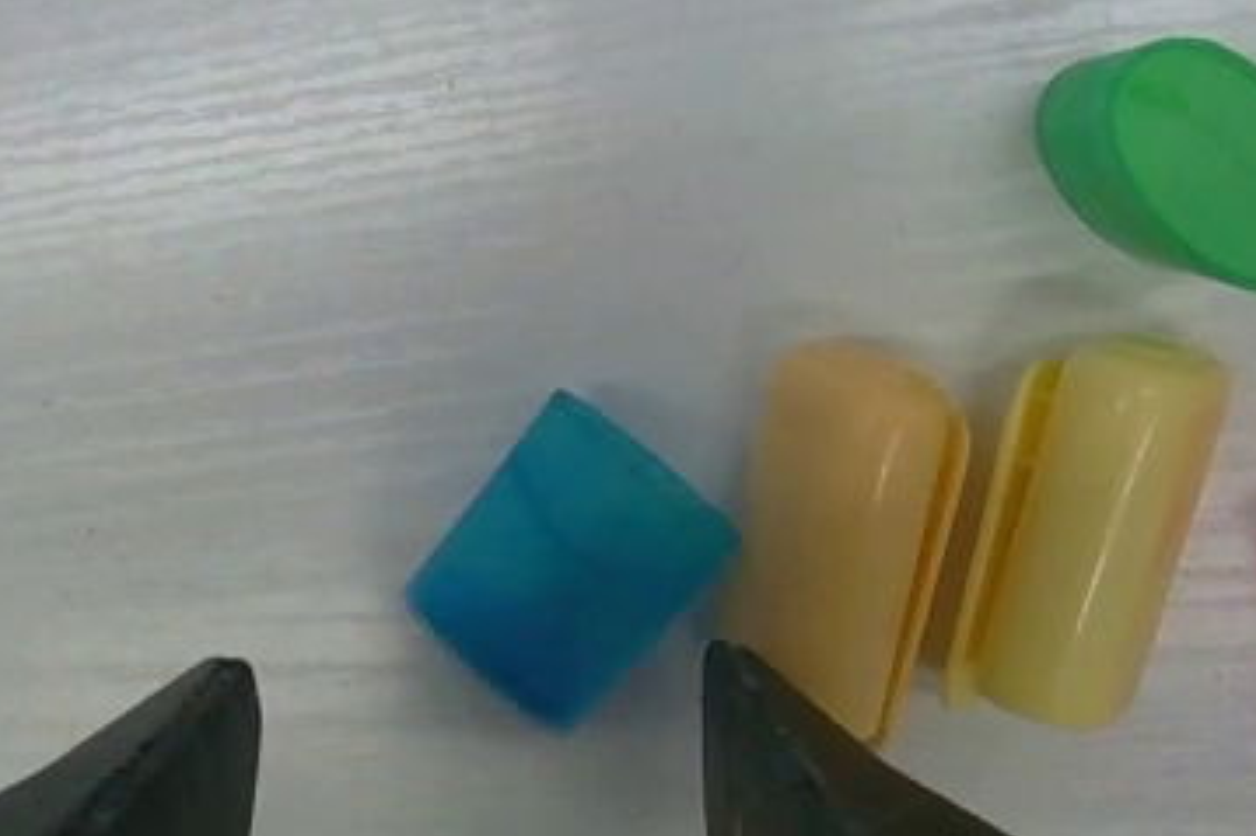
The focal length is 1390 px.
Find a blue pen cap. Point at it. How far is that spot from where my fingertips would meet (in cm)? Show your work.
Where the fingertips would meet: at (475, 688), depth ≈ 14.9 cm
Blue pen cap: at (582, 543), depth ≈ 15.7 cm
Ahead = object depth − fingertip depth = 15.7 − 14.9 = 0.8 cm
Right of the fingertips ≈ 1.2 cm
Down from the fingertips ≈ -1.5 cm
Total distance = √(ahead² + right² + down²) = √(0.8² + 1.2² + (-1.5)²) = 2.1 cm
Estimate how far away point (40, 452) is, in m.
0.179
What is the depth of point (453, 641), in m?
0.165
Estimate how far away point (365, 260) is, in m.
0.166
